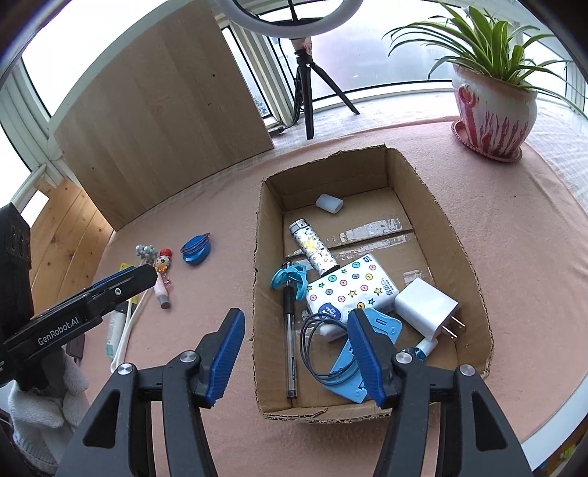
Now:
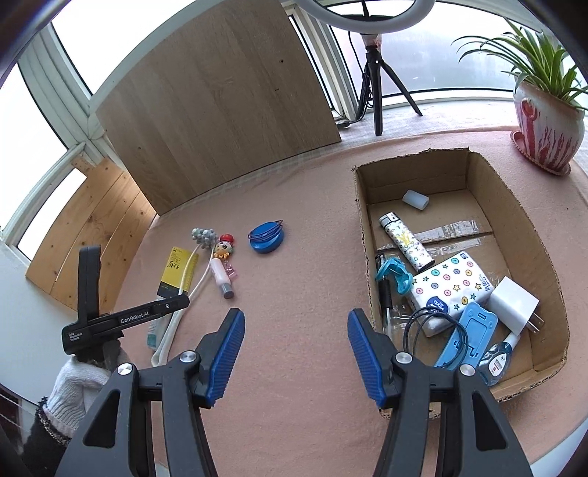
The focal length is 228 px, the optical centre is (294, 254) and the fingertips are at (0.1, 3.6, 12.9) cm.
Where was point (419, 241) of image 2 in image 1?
[326, 246]
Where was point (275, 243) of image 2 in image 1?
[202, 255]
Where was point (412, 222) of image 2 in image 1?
[323, 227]
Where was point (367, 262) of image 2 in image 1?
[256, 273]
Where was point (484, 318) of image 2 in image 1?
[383, 324]
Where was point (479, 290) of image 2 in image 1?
[378, 295]
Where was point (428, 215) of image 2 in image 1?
[342, 218]
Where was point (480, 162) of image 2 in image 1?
[397, 158]
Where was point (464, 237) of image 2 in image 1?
[378, 238]
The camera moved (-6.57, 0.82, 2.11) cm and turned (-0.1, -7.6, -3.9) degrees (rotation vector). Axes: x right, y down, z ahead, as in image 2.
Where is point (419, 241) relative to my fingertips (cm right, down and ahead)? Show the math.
In image 1: (326, 246)
Lens distortion: too large to triangulate
Depth by eye ≈ 22.1 cm
Right of the camera ≈ 13.7 cm
Down from the camera ≈ -1.4 cm
From the fingertips = (right, down, depth) - fingertips = (13.7, -1.4, 22.1) - (0.1, 3.6, 12.9) = (13.6, -5.0, 9.2) cm
Would the fingertips close on that exact spot? no
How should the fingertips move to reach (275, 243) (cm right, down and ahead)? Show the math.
In image 1: (202, 255)
Lens distortion: too large to triangulate
Depth by eye ≈ 30.5 cm
Right of the camera = (x - centre x) · depth / focal length = (275 - 294) · 30.5 / 228 = -2.5 cm
Down from the camera = (y - centre y) · depth / focal length = (243 - 254) · 30.5 / 228 = -1.5 cm
From the fingertips = (right, down, depth) - fingertips = (-2.5, -1.5, 30.5) - (0.1, 3.6, 12.9) = (-2.6, -5.1, 17.6) cm
Would the fingertips close on that exact spot? no
